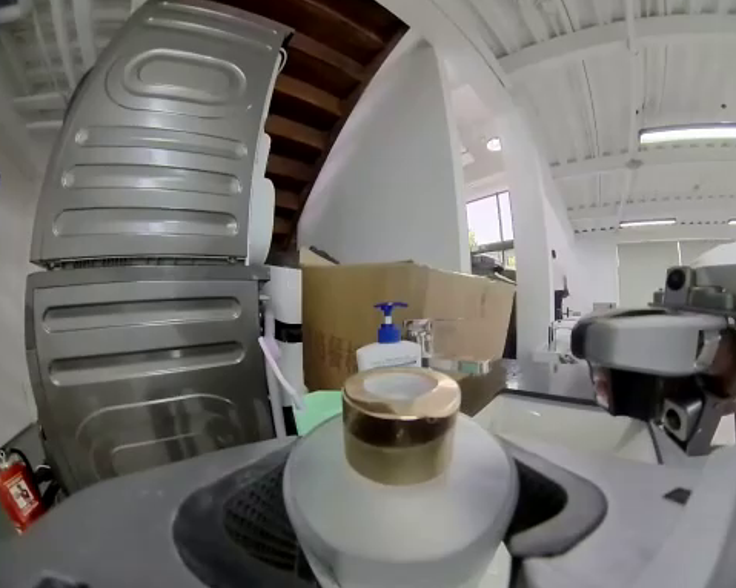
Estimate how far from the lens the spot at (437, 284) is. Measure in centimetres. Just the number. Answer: 45.0
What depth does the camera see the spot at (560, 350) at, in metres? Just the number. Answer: 0.879
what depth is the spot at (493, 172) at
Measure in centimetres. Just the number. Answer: 325.6
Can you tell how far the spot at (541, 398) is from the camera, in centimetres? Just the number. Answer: 37.8
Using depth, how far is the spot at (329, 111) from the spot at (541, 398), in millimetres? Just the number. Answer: 1971
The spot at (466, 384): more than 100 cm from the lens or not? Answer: no
